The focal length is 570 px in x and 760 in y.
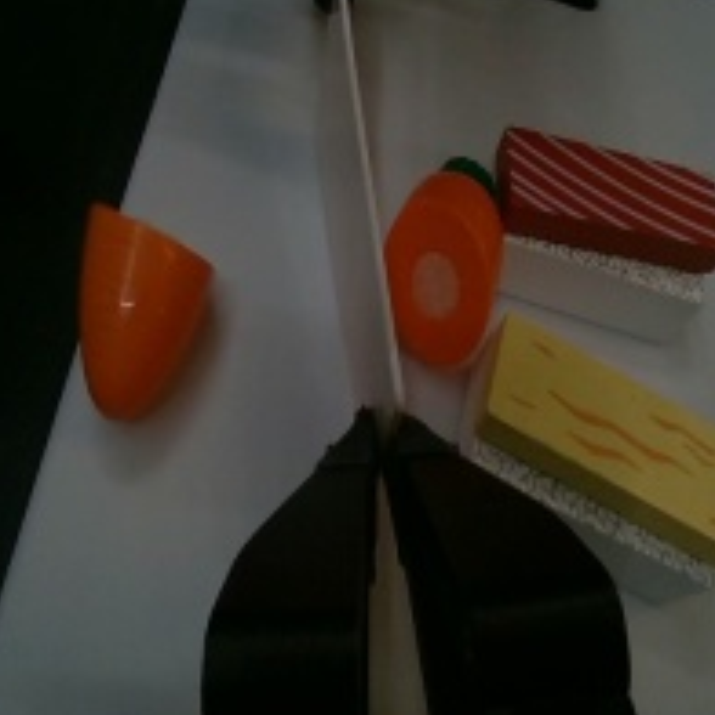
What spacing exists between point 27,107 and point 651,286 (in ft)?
0.735

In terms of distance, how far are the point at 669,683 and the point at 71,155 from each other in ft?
0.757

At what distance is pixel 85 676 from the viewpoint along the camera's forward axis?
139 millimetres

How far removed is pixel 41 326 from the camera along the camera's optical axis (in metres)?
0.173

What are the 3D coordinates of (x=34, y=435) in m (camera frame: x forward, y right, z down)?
(0.161, -0.091, 0.017)

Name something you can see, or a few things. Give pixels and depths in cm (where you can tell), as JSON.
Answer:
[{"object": "white board", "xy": [122, 629], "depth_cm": 14.4}, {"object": "knife", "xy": [359, 227]}]

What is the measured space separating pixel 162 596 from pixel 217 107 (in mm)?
132

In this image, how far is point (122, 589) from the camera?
0.485ft

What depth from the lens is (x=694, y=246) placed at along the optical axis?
0.638ft

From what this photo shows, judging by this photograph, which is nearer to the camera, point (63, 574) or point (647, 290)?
point (63, 574)

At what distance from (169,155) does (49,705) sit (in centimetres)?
13.3

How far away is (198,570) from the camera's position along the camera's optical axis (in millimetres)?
153

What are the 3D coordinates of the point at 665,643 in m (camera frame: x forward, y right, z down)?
(0.171, 0.094, 0.066)

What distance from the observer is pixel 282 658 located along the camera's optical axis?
2.76 inches

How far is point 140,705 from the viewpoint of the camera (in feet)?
0.456

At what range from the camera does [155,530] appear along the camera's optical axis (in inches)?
6.09
